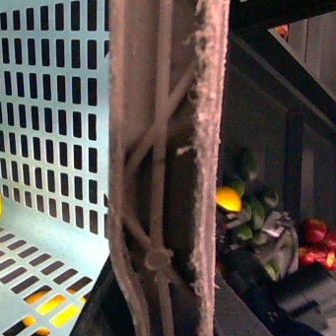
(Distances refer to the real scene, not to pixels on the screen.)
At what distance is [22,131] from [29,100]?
0.029m

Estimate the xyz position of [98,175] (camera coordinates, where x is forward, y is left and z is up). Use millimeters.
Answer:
(289, 51, -6)

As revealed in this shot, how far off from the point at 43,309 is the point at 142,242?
0.221m

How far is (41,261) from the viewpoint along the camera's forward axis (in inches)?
12.01

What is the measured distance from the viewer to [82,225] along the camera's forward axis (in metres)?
0.310

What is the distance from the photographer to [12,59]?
29.9 cm

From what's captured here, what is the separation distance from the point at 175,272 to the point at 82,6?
0.745 feet

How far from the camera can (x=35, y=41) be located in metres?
0.281

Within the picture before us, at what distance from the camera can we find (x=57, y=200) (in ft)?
1.038

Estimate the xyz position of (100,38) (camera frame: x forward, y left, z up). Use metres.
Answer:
(0.257, 0.045, 0.086)

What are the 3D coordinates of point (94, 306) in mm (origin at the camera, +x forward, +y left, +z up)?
(78, 15, -28)

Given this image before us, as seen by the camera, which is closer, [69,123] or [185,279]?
[185,279]

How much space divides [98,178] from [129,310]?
217 millimetres

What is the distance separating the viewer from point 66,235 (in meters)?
0.320

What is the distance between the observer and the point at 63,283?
290 mm

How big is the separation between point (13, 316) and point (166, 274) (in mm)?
217

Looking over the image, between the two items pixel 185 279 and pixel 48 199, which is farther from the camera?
pixel 48 199

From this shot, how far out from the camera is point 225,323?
82mm

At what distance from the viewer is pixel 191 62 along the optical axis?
0.073m

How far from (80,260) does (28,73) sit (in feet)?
0.506

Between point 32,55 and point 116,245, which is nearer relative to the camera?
point 116,245
